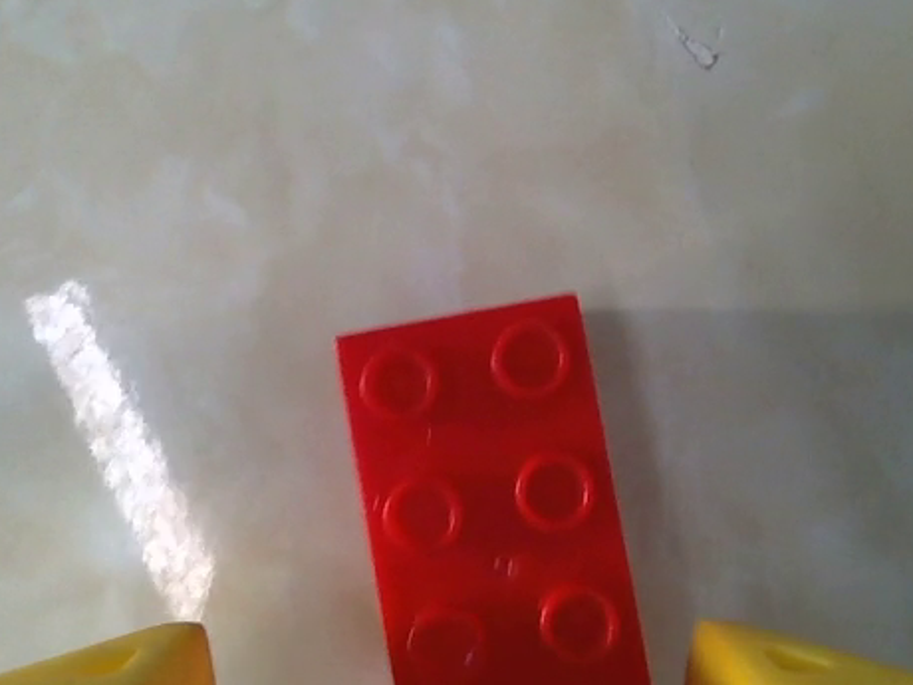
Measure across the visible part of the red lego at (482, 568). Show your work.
Actual size ~ 3.0 cm
Endpoints: (377, 588), (623, 543)
Apparent size = sqrt((623 - 377)**2 + (588 - 543)**2) = 250 px
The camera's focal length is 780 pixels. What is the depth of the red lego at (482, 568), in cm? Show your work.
Depth = focal length * actual size / apparent size = 780 * 3.0 / 250 = 9.4 cm
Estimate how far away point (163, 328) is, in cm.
11.8
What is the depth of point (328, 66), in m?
0.12
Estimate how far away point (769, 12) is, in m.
0.12
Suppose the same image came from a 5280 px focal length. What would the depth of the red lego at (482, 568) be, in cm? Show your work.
Depth = focal length * actual size / apparent size = 5280 * 3.0 / 250 = 63.4 cm
